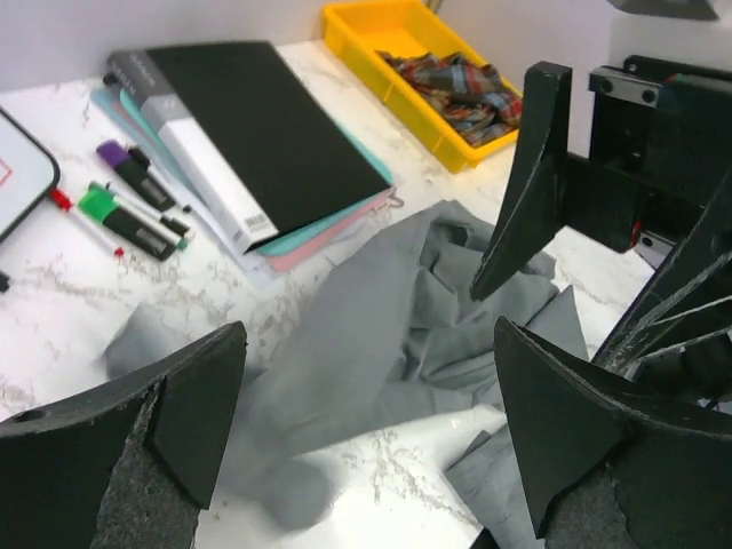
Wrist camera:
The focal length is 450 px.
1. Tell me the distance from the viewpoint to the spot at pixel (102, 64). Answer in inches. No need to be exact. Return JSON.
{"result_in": 22}
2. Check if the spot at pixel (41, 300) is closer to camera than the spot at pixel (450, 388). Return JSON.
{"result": true}
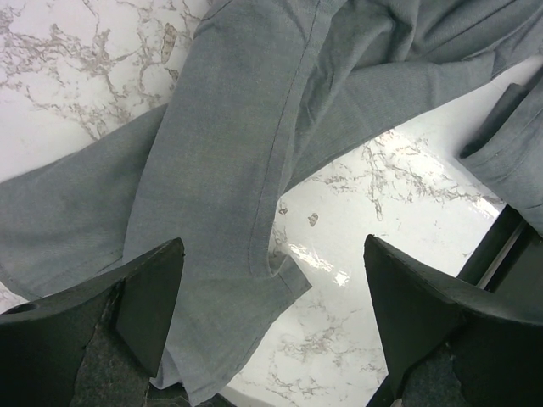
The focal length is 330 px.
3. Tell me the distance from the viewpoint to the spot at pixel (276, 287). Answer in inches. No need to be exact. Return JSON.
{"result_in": 11}
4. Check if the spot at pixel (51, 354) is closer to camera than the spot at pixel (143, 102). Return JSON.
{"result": true}
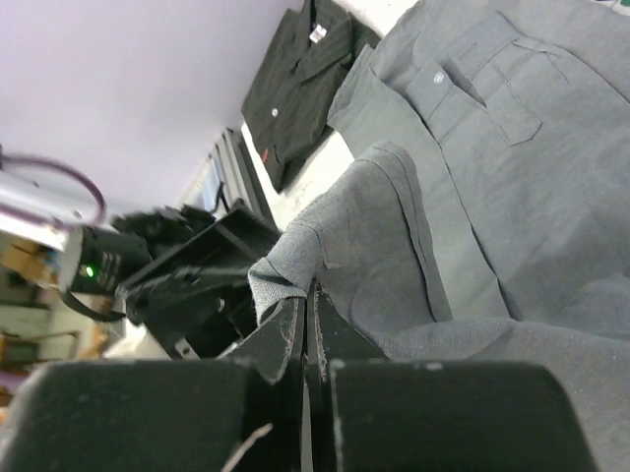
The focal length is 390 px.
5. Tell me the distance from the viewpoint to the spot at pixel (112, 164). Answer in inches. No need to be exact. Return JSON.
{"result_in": 31}
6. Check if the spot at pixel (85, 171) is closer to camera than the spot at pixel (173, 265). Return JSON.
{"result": false}
